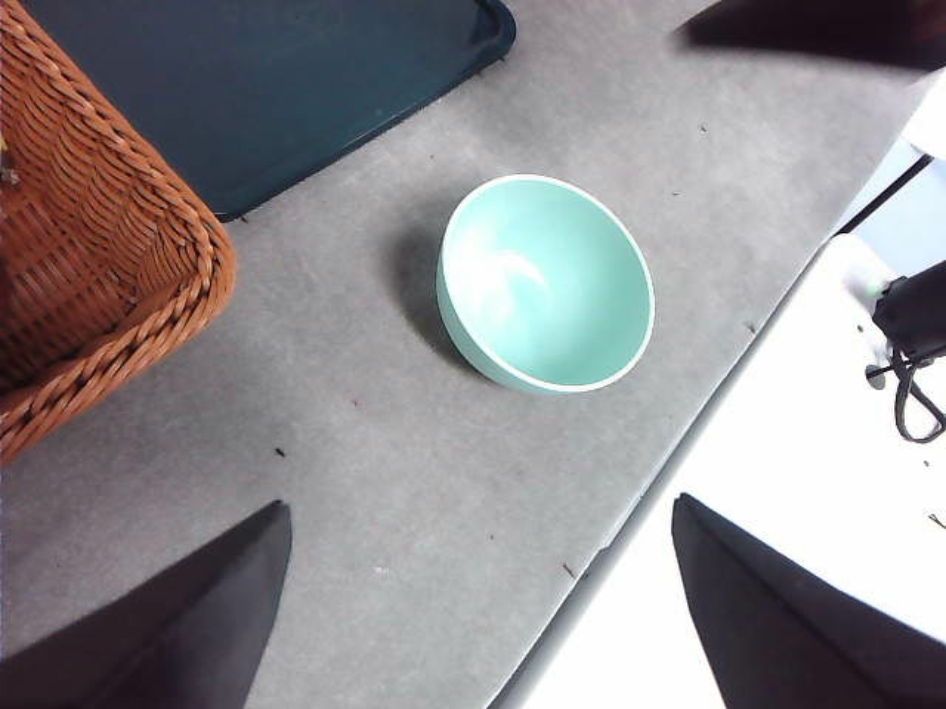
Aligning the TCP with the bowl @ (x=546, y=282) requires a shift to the right.
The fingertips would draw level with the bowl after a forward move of 11.2 inches.
